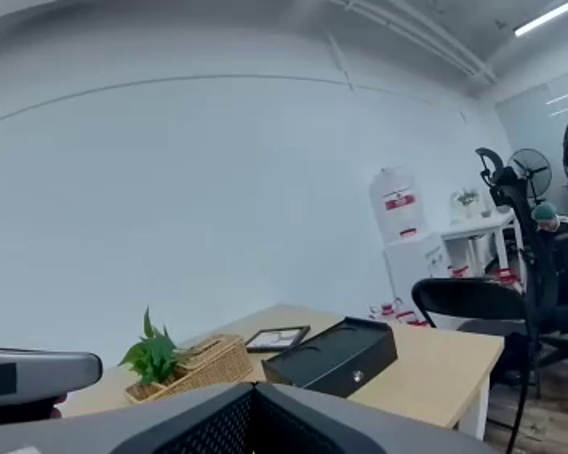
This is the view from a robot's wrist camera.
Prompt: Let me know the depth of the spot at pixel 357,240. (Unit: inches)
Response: 61.6 inches

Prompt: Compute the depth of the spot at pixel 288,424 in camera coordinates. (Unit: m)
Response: 0.073 metres

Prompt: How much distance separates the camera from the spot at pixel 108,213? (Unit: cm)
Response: 93.3 centimetres

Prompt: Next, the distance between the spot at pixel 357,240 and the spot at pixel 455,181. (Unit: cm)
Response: 173.9 centimetres

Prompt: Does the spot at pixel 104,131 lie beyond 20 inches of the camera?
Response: Yes

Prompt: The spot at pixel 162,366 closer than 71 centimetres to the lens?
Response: Yes

